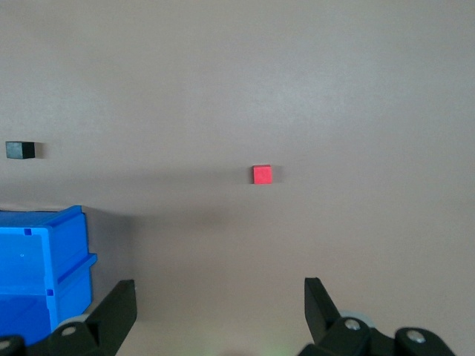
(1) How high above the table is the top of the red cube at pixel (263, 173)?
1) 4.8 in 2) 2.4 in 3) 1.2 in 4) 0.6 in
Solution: 3)
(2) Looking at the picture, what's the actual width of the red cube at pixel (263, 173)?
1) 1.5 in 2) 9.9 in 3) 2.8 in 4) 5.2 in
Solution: 1)
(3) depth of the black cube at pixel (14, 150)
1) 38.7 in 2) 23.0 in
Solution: 2)
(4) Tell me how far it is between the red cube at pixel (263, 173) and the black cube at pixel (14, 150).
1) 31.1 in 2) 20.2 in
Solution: 2)
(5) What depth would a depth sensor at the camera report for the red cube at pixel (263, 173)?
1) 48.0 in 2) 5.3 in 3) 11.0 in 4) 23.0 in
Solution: 4)
